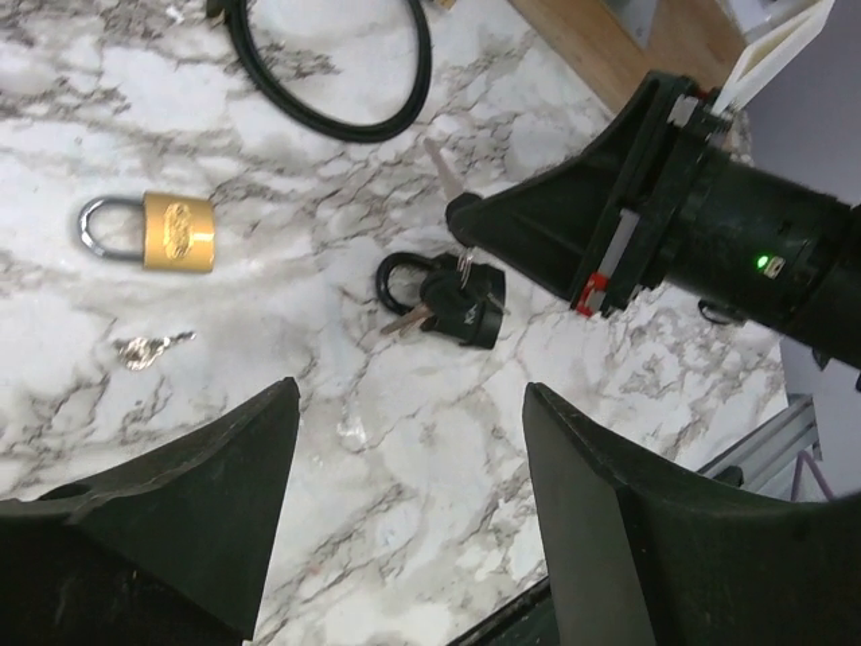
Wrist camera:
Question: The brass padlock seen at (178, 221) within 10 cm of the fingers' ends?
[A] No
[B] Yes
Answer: [A]

